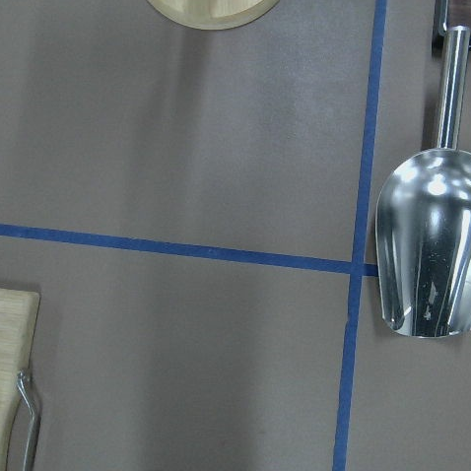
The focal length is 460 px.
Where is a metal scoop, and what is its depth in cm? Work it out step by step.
Location: (442, 202)
Edges: (440, 82), (440, 335)
Apparent size = 335 − 82 = 253 px
Real size ≈ 19.6 cm
Depth = focal length × real size / apparent size = 460 × 19.6 / 253 = 35.6 cm
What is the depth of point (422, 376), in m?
0.367
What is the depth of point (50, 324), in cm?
38.0
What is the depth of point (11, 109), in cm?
40.5
